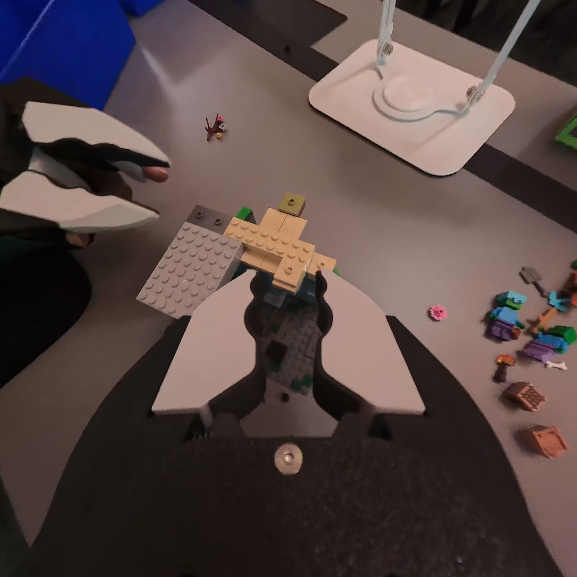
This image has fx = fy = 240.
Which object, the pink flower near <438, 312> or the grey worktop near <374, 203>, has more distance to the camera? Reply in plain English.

Comparing the grey worktop near <374, 203> and the pink flower near <438, 312>, the more distant object is the grey worktop.

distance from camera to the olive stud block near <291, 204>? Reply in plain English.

In camera coordinates, the olive stud block near <291, 204> has a depth of 0.182 m.

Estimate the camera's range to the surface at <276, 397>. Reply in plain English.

The z-distance from the camera to the surface at <276, 397> is 0.225 m.

